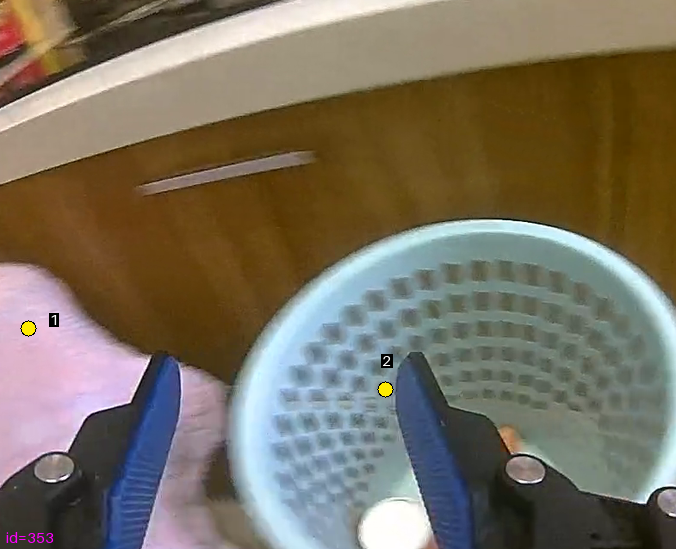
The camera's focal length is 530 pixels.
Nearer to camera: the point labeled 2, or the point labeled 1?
the point labeled 1
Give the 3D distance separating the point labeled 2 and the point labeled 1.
290 mm
